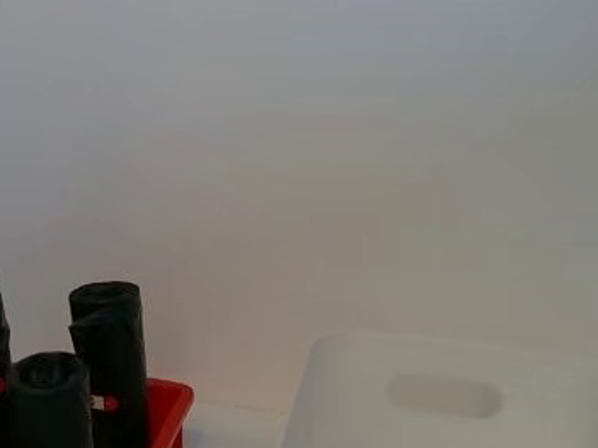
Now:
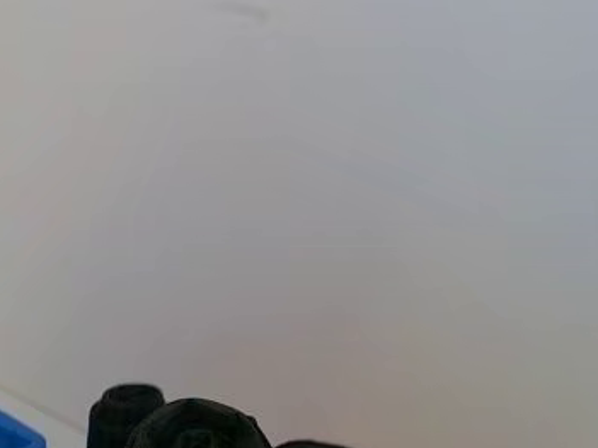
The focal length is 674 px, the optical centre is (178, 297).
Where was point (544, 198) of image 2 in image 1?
[212, 104]
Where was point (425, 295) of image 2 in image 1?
[157, 185]
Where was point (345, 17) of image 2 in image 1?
out of view
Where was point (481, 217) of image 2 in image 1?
[178, 124]
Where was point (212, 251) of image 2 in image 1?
[3, 188]
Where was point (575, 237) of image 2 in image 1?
[234, 126]
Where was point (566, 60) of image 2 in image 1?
[202, 13]
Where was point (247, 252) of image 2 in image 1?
[31, 183]
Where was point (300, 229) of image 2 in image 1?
[64, 157]
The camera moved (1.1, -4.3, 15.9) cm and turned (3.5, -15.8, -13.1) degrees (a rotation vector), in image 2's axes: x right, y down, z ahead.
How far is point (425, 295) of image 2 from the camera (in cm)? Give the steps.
Match in image 1: (157, 185)
Lens distortion: small
With the camera's turn undone = (157, 185) rotated by (-3.5, 15.8, 13.1) degrees = (366, 243)
Disparity in x = 366 - 425 = -59 px
Pixels from centre = 366 - 178 = 188 px
Depth = (focal length × move right - pixels from centre × move ahead) / disparity = (674 × 1.1 - 188 × 15.9) / (-59) = (741.4 - 2989.2) / (-59) = -2247.8 / (-59) = 38.1 cm
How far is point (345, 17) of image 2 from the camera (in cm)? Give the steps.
Match in image 1: out of view, so can't triangulate
Depth by eye ≈ 37.2 cm
